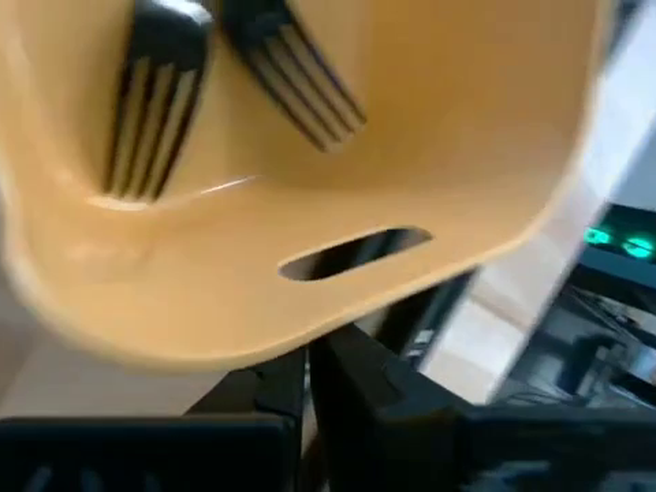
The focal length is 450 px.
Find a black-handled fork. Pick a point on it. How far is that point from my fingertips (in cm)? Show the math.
Where the fingertips would meet: at (307, 322), depth ~ 10.9 cm
Black-handled fork: at (275, 48), depth ~ 14.4 cm
Forward = object depth - fingertip depth = 14.4 - 10.9 = 3.5 cm
Right of the fingertips ~ -0.7 cm
Down from the fingertips ~ -8.3 cm
Total distance = sqrt(forward**2 + right**2 + down**2) = sqrt(3.5**2 + (-0.7)**2 + (-8.3)**2) = 9.0 cm
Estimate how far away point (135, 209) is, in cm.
14.5
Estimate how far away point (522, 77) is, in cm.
12.5
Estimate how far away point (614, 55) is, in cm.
23.5
